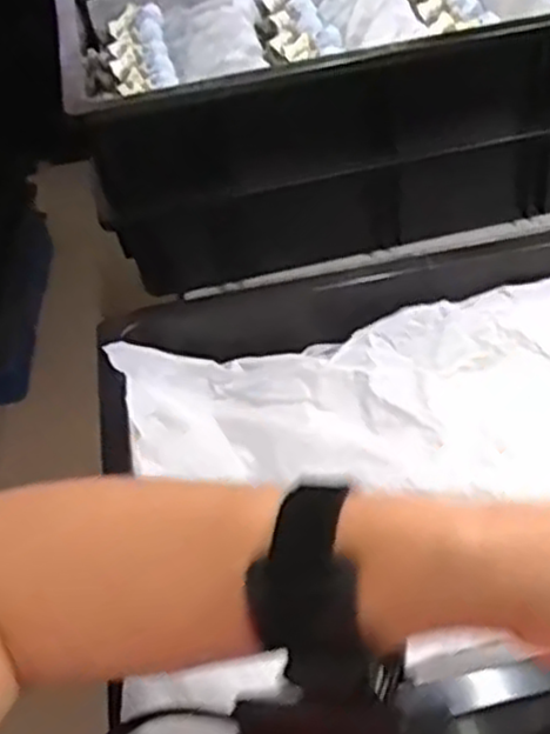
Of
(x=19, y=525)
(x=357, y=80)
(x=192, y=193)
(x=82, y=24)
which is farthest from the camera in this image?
(x=82, y=24)

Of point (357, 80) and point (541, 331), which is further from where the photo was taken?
point (357, 80)

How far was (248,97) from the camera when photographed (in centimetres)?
61.8

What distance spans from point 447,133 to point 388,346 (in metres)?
0.208

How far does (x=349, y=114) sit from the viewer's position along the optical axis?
630mm

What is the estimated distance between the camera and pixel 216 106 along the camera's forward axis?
617 mm

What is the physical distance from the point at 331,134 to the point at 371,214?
94 mm

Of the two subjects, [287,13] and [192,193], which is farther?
[287,13]

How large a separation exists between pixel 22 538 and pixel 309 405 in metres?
0.263

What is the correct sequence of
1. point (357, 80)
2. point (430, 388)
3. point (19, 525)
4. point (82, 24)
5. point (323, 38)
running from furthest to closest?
point (82, 24)
point (323, 38)
point (357, 80)
point (430, 388)
point (19, 525)

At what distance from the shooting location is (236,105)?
61.7 centimetres

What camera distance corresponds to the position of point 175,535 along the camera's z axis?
284mm

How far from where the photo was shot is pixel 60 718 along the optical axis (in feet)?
4.066

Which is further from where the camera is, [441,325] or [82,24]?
[82,24]

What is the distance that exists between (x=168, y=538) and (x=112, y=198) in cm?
43.6

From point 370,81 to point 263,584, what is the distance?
44.6 centimetres

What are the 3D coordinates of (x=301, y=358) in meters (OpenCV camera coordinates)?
(0.018, -0.006, 0.575)

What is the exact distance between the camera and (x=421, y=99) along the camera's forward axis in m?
0.634

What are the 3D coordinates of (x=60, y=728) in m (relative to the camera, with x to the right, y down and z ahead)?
(-0.315, 0.530, 1.242)

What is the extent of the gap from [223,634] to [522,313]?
350 mm

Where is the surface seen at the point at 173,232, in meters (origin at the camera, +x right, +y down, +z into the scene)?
(-0.080, -0.107, 0.697)

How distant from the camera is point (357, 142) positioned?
65.3 centimetres

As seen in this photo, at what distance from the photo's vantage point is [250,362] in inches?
22.78
